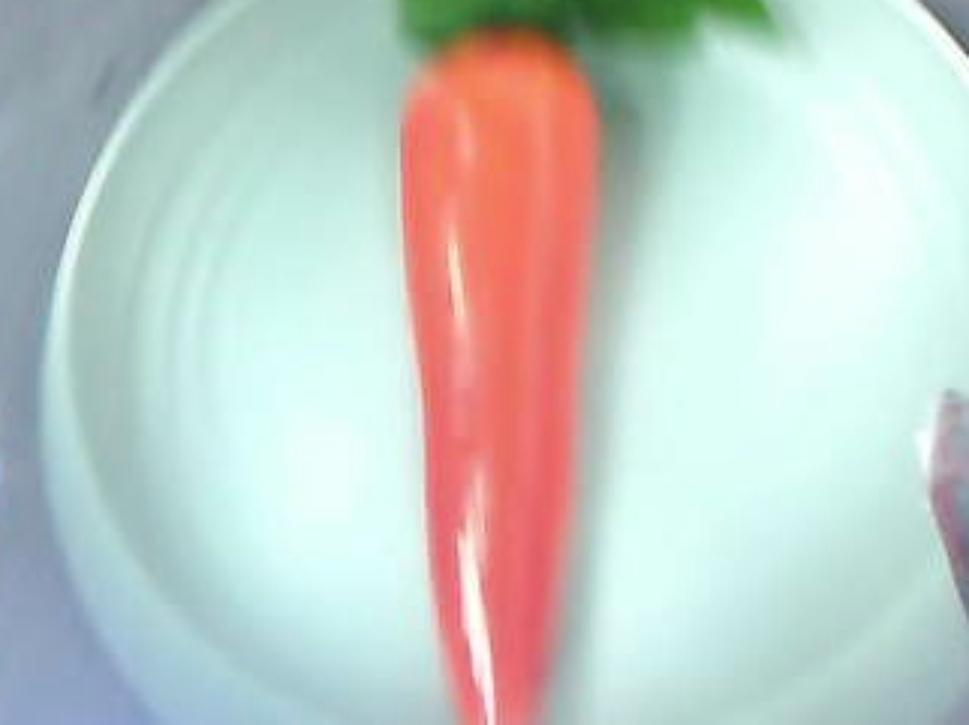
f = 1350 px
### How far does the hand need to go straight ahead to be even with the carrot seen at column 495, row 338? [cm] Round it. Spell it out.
twelve centimetres

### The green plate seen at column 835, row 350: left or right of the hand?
right

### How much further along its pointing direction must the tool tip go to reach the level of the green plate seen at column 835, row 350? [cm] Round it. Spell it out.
thirteen centimetres

